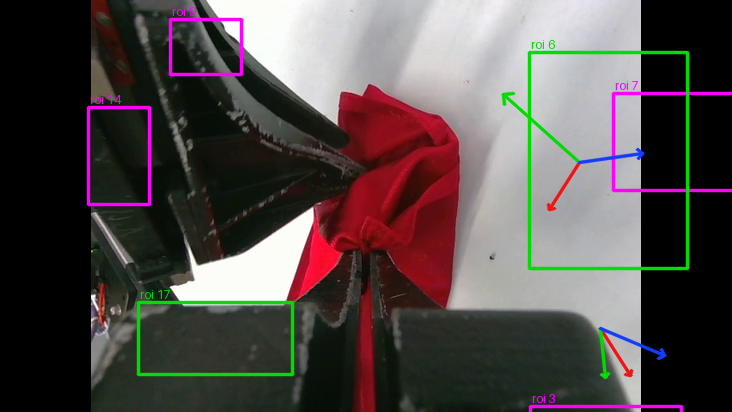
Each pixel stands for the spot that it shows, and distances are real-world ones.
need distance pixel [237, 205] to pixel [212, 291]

224mm.

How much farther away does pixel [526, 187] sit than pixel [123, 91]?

75mm.

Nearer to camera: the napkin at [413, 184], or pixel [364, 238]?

Pixel [364, 238].

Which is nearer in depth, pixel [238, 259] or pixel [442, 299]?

Pixel [442, 299].

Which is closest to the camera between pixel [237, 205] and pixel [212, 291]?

Pixel [237, 205].

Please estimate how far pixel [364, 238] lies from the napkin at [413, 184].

42mm.

